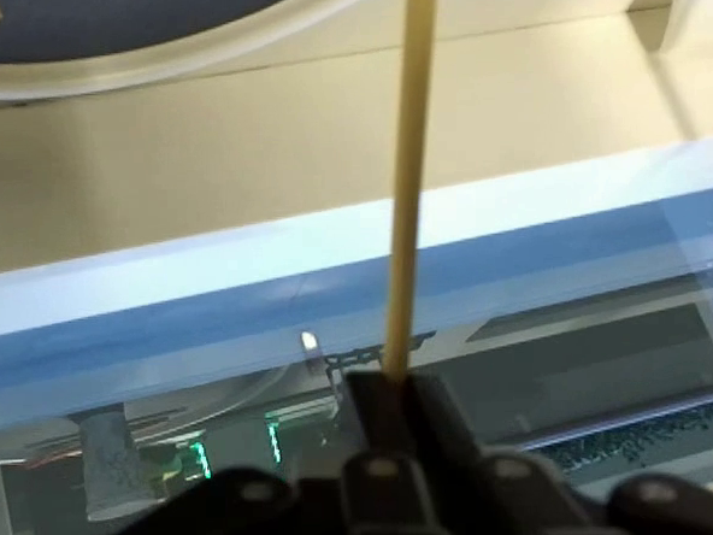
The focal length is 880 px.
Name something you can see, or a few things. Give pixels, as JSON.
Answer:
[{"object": "stick", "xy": [411, 118]}]

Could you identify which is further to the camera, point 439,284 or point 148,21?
point 439,284

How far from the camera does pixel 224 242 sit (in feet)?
1.684

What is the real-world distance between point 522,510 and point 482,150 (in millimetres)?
454

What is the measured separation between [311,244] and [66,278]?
6.08 inches

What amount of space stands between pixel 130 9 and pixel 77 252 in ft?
0.440

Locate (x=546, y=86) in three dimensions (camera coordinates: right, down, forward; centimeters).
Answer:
(11.5, -11.2, 58.4)

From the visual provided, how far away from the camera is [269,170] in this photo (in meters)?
0.518

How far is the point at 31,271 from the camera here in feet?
1.536

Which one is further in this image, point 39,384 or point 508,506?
point 39,384

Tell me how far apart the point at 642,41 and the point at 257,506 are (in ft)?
1.851

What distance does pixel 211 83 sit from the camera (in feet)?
1.711

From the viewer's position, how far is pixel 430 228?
0.596 meters

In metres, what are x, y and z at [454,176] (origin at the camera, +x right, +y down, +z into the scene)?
(0.057, -0.054, 0.548)

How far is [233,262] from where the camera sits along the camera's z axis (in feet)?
1.788

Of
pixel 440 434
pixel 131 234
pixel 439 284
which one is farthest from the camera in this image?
pixel 439 284

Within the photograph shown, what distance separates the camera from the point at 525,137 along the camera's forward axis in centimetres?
56.9

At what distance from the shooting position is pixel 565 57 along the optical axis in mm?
594
